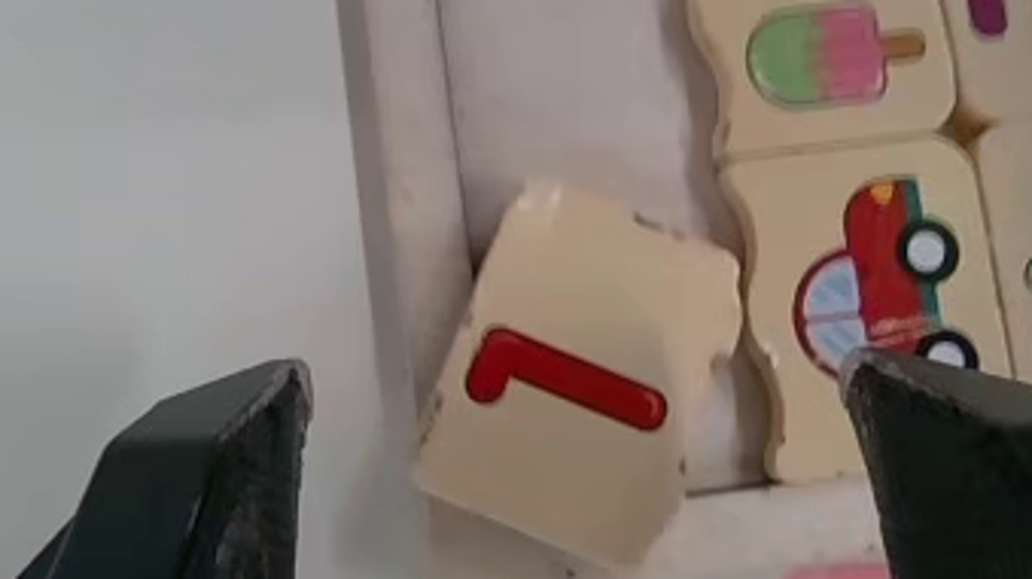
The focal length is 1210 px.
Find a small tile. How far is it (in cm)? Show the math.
Location: (866, 239)
Edge pixels: (749, 326), (992, 286)
Apparent size = sqrt((992 - 749)^2 + (326 - 286)^2) = 246 px
Physical size: about 2.8 cm
Depth = focal length * physical size / apparent size = 1210 * 2.8 / 246 = 13.8 cm
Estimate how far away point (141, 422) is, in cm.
8.2
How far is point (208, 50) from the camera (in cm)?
13.6
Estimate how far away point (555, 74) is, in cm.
13.6
